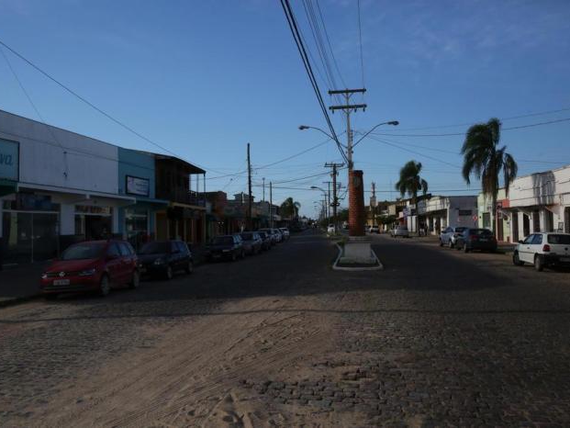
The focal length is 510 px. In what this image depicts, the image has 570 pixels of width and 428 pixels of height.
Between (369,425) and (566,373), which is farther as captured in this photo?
(566,373)

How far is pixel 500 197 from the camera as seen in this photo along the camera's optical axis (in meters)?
45.2

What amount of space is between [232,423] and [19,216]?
2043 cm

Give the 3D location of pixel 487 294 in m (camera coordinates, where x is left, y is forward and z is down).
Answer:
(-5.18, 13.18, 2.05)

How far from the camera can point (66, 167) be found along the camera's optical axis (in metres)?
25.0

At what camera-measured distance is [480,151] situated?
1464 inches

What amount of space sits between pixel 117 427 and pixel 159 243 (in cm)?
1563

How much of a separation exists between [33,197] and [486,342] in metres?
20.7

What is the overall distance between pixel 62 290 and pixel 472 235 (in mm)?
25788

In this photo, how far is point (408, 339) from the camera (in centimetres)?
805

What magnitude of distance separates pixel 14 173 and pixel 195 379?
18.0 m

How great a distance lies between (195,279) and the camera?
1865 cm

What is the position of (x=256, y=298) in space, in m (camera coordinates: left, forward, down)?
(0.72, 12.96, 2.12)

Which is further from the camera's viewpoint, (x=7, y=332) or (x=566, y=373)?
(x=7, y=332)

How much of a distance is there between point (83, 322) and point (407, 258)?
770 inches

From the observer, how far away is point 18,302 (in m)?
13.5

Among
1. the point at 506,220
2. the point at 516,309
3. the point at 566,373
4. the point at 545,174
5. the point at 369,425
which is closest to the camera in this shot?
the point at 369,425

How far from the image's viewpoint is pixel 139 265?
16899 mm

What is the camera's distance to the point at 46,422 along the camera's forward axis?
15.7ft

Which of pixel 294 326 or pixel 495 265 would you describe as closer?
pixel 294 326

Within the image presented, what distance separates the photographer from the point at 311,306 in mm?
11294

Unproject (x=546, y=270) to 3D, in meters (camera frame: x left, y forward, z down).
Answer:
(-10.63, 21.01, 2.30)

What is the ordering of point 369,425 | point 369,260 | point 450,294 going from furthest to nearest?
point 369,260 > point 450,294 > point 369,425
